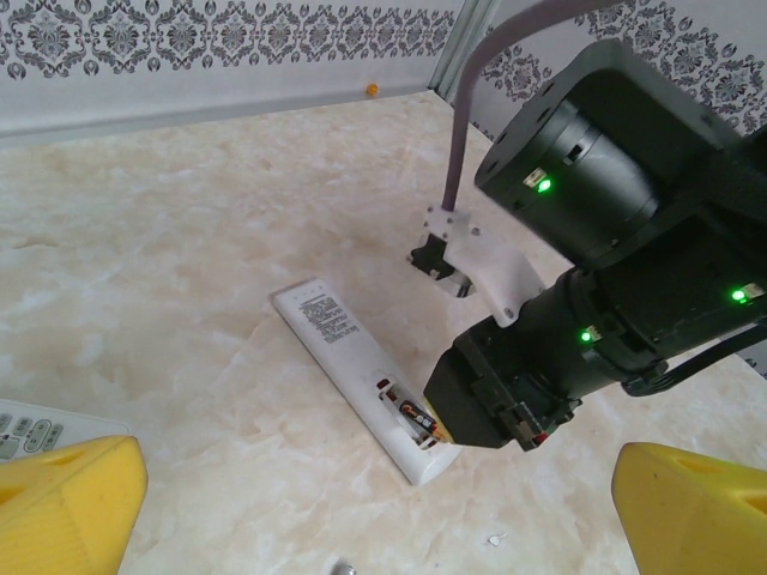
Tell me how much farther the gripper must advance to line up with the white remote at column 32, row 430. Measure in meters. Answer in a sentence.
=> The approach depth from the fingertips to the white remote at column 32, row 430 is about 0.132 m.
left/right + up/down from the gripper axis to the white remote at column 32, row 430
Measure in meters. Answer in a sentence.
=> To line the gripper up with the white remote at column 32, row 430 in its own frame, it should move 0.196 m to the left and 0.114 m down.
